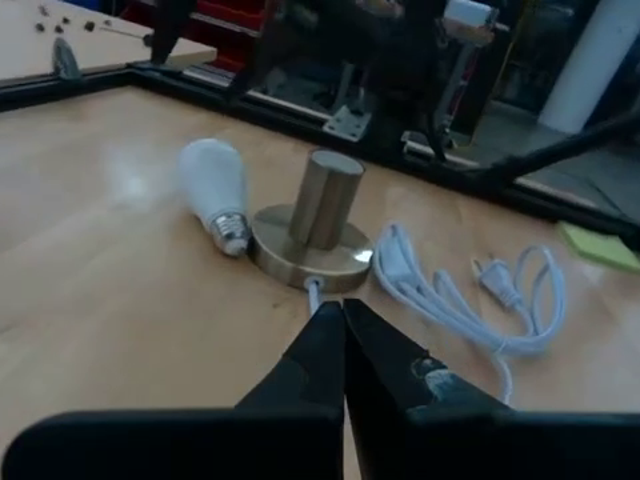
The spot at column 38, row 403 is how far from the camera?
17.3 cm
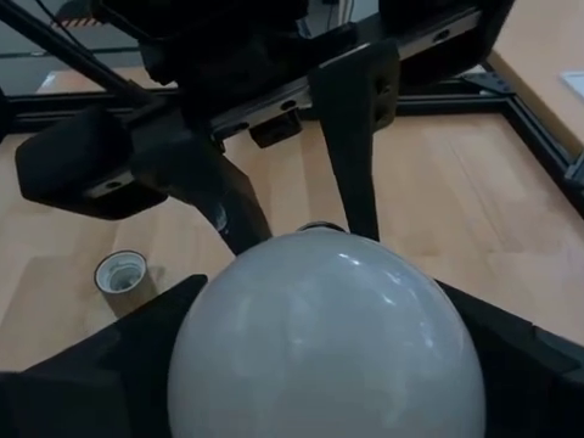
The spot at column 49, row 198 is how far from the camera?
14.4 cm
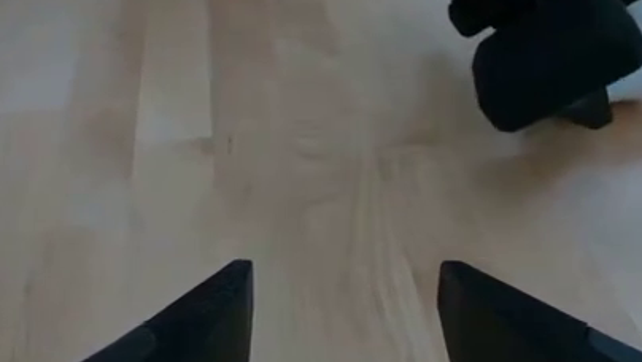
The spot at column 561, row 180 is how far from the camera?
27.3 cm
